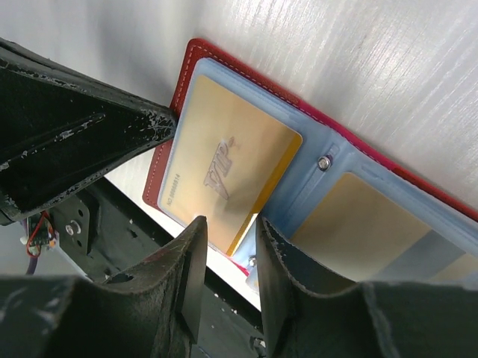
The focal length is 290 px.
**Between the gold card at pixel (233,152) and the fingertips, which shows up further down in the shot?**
the fingertips

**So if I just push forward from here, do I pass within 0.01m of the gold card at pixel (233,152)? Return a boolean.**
false

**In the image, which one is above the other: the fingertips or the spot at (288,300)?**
the fingertips

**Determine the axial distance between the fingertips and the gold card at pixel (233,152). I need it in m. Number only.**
0.018

